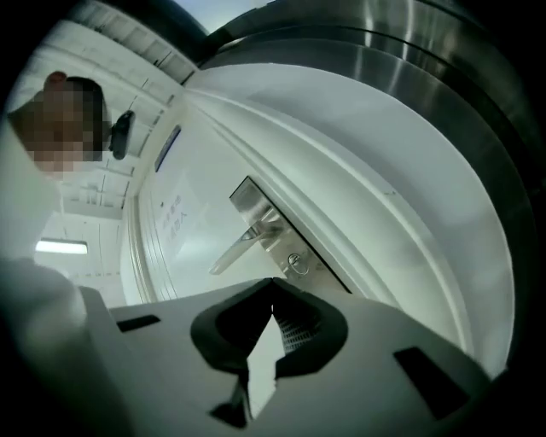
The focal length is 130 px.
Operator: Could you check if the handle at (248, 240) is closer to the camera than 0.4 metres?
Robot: yes
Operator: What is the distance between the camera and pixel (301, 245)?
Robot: approx. 206 millimetres
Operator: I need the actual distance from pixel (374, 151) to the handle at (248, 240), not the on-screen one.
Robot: approx. 238 millimetres
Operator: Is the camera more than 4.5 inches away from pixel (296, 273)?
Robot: yes
